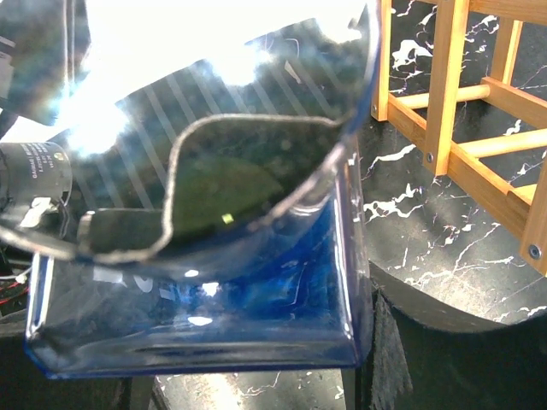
What's the depth to the spot at pixel 443,263? (in m)
Close to 0.333 m.
What's the distance to the spot at pixel 469,361 from the camera position? (in m)
Maybe 0.058 m.
Give me the depth of the spot at pixel 215,142. (in m)
About 0.067 m from the camera.
For the log: distance between the spot at pixel 345,329 and the spot at pixel 155,222? (in m)
Around 0.044 m.
Estimate the real-world distance between the spot at pixel 215,142 and the spot at pixel 469,361. (in m)
It comes to 0.056 m.
